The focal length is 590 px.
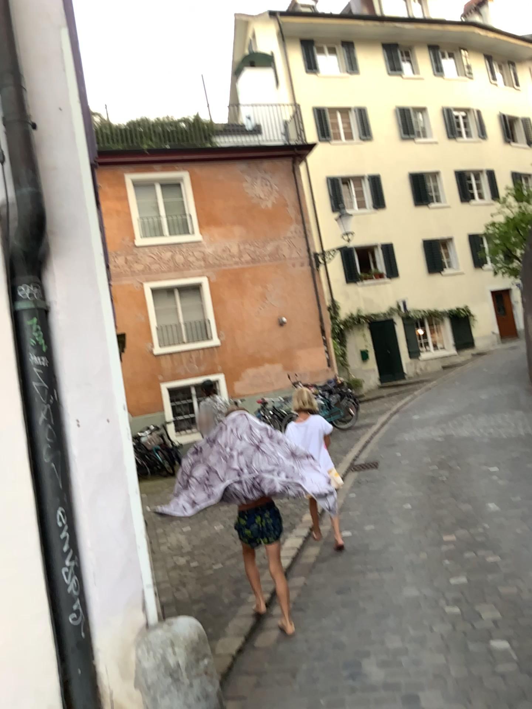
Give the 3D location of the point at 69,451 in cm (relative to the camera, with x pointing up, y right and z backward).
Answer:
(-38, -76, -226)

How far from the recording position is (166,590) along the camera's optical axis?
417 cm

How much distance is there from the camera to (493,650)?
9.02ft

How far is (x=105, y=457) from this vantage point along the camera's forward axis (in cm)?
232

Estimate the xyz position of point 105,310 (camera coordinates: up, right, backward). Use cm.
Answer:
(17, -66, -240)

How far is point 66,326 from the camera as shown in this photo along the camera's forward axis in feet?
7.62

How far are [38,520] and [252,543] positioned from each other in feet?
4.76

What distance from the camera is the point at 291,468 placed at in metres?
3.25

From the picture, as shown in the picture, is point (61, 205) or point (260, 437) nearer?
point (61, 205)

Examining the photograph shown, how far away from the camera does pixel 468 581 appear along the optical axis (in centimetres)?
354

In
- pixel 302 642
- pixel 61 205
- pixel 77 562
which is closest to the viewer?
pixel 77 562

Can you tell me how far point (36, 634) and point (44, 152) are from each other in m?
1.82

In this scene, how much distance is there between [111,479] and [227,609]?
5.79ft

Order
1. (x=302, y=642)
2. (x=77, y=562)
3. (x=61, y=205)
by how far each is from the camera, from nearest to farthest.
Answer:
(x=77, y=562) → (x=61, y=205) → (x=302, y=642)

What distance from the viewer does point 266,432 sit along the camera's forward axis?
342 centimetres

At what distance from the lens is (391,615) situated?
10.7 ft

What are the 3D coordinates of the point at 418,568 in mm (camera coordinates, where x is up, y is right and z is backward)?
(-1418, 996, -3871)

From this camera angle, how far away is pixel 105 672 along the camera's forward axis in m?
2.19

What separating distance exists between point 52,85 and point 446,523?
13.2 feet

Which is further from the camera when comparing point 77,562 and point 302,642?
point 302,642

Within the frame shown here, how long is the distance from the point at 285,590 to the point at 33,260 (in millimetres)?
2669

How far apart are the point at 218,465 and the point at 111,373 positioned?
109 centimetres
